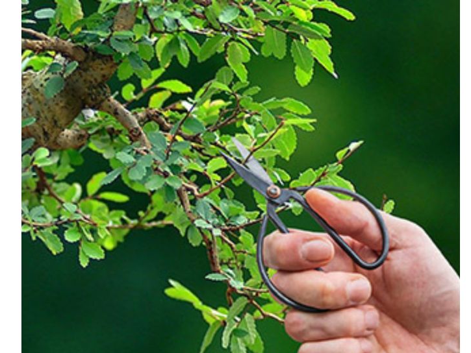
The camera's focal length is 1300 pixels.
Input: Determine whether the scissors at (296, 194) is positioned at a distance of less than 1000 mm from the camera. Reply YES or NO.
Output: YES
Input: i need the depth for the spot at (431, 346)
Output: approx. 768 mm
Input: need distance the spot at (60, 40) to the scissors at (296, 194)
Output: approx. 158 mm
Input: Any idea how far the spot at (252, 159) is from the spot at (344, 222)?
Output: approx. 62 mm
